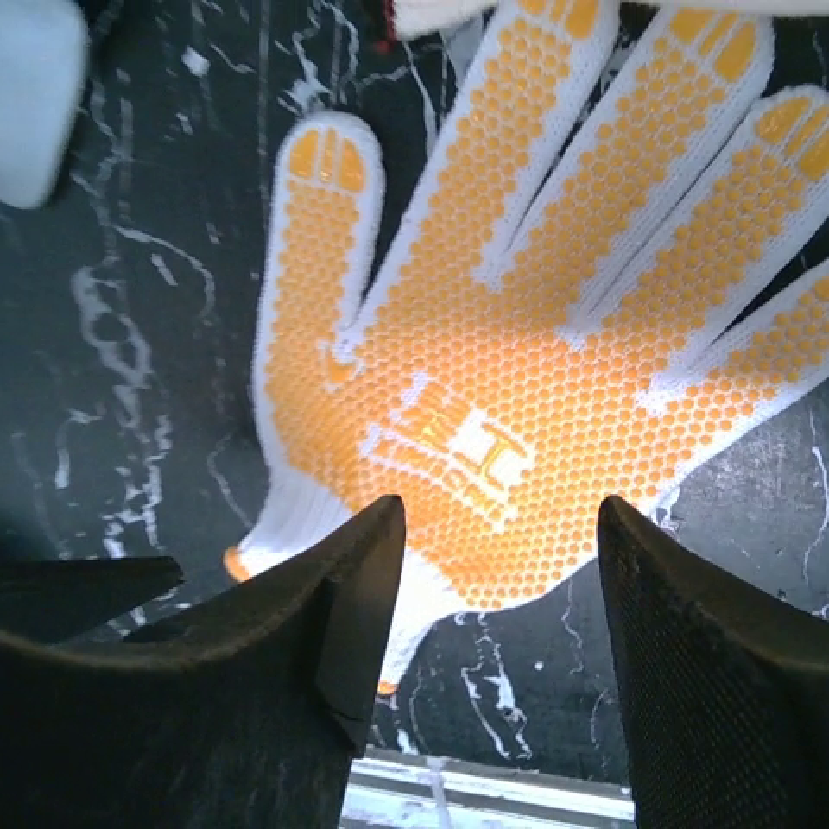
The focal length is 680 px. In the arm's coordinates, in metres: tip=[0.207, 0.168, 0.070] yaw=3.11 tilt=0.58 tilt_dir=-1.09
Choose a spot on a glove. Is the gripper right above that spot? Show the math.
Glove: at (536, 361)
Going straight down, the gripper lands at: (559, 428)
Gap right in the image: about -0.007 m
Gap up in the image: about 0.019 m
Image right, in the arm's axes = (cos(yaw), sin(yaw)) = (cos(3.11), sin(3.11)) = (-1.000, 0.032)
Image up, in the arm's axes = (-sin(yaw), cos(yaw)) = (-0.032, -1.000)
Move = gap right * image right + gap up * image up = -0.007 * (-1.000, 0.032) + 0.019 * (-0.032, -1.000) = (0.006, -0.019) m
New position = tip + move = (0.207, 0.168) + (0.006, -0.019) = (0.213, 0.149) m
Length of the move = sqrt(0.006^2 + (-0.019)^2) = 0.01992 m
Lined up (within 0.02 m)? 0.01992 < 0.02, so yes
